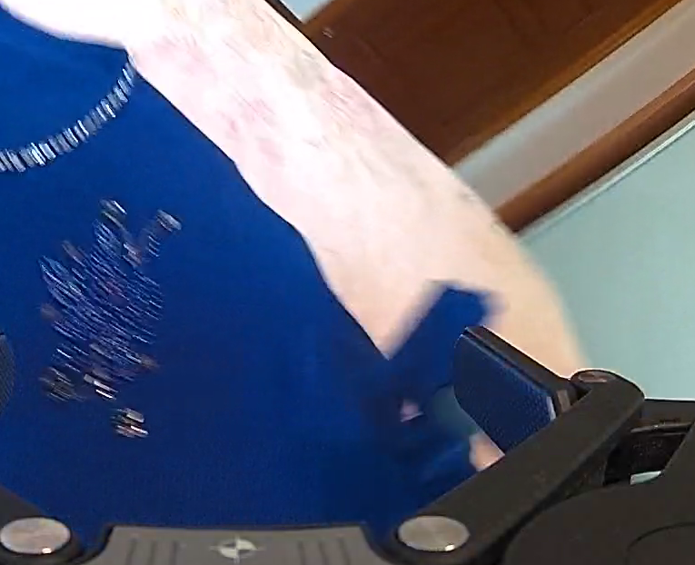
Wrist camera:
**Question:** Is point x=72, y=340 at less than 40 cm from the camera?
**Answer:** yes

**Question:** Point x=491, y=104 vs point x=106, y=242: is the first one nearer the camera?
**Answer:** no

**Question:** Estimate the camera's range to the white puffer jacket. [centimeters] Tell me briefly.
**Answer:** I can't spot any white puffer jacket.

